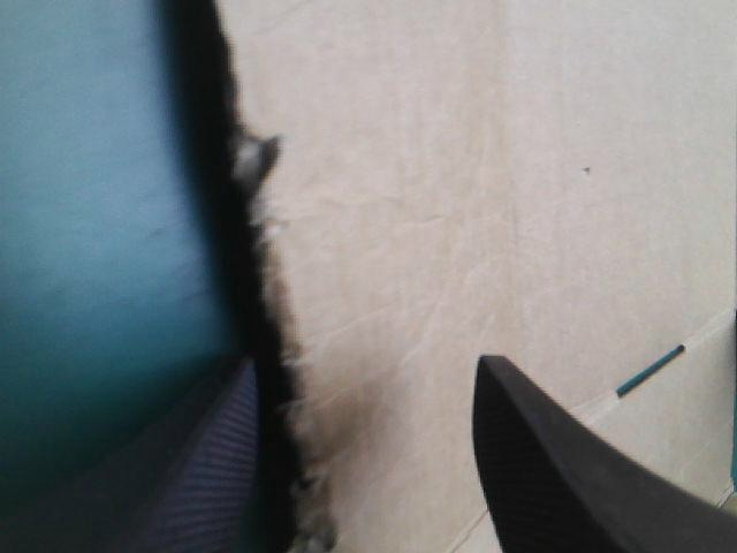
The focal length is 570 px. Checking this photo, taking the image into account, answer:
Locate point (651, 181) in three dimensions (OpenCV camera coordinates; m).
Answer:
(0.113, -0.026, 0.227)

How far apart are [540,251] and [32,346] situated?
0.14m

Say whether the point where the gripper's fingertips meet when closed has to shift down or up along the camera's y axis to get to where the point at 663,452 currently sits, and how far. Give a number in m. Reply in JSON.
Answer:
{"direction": "down", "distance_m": 0.061}

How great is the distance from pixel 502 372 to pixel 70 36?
0.312 ft

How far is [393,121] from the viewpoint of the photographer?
0.457 ft

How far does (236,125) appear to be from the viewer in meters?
0.11

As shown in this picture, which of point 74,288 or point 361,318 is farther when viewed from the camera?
point 361,318

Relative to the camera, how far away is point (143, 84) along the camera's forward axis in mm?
103

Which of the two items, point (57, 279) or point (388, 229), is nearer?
point (57, 279)

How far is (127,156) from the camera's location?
0.10 m

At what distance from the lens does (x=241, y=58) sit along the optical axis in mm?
113

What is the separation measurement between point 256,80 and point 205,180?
2.3 cm

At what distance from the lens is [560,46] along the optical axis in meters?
0.18

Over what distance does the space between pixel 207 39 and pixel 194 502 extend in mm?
81

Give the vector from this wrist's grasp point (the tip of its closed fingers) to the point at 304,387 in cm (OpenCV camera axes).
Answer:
(-1.5, 0.0, 0.9)

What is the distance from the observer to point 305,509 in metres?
0.13

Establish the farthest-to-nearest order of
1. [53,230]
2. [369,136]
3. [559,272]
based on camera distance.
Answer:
[559,272] > [369,136] > [53,230]

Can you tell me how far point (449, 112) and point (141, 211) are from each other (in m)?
0.08

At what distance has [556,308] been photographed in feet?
0.64

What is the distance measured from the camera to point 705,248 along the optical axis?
26.5 cm

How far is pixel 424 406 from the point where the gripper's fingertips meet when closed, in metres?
0.04

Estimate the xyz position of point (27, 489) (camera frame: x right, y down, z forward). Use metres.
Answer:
(-0.057, 0.041, 0.098)

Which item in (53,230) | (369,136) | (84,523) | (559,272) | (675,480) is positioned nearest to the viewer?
(84,523)

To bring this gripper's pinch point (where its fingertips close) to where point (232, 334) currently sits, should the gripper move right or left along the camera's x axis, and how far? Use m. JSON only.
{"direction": "left", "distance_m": 0.029}

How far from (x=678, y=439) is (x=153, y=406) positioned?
0.25 meters

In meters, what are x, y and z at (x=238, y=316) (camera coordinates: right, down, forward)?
(-0.026, 0.014, 0.119)
